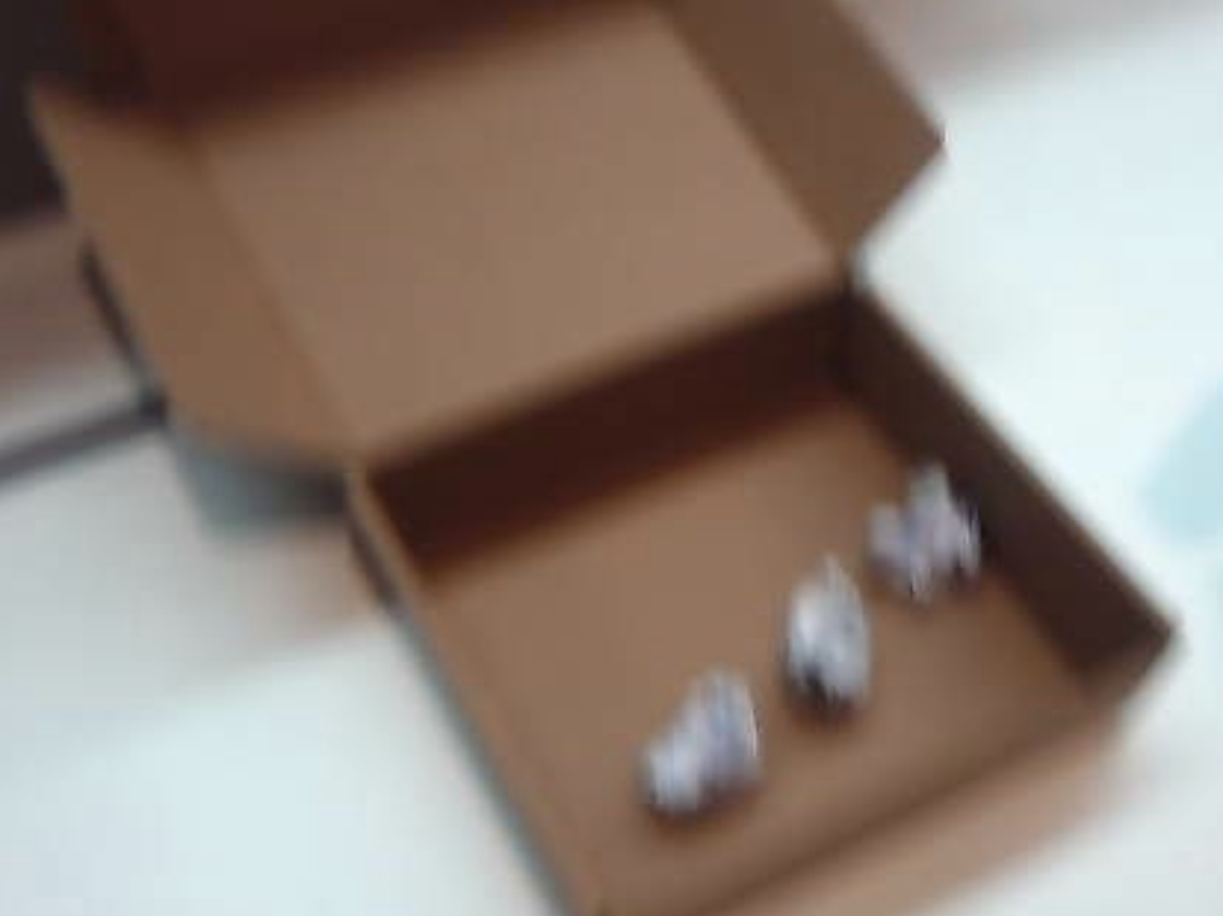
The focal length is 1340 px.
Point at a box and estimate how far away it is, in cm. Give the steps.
Pixel: (477, 190)
Edge pixels: (332, 465), (935, 147)
Size in the image = √((935 − 332)² + (465 − 147)²) = 682 px
True size ≈ 24.0 cm
Distance = focal length × true size / size in the image = 1340 × 24.0 / 682 = 47.2 cm
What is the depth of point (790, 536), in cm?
50.4
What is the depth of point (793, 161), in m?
0.510
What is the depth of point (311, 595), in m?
0.490
